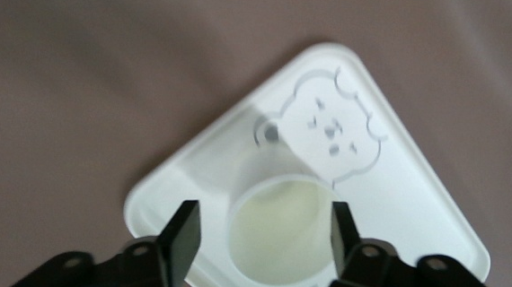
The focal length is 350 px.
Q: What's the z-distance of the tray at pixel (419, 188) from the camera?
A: 31.6 cm
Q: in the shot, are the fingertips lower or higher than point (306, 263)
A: higher
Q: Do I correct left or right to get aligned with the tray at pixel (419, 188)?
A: right
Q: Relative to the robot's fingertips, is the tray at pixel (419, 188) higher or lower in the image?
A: higher
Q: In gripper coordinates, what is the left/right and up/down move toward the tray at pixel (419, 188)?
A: right by 13.1 cm / down by 3.4 cm
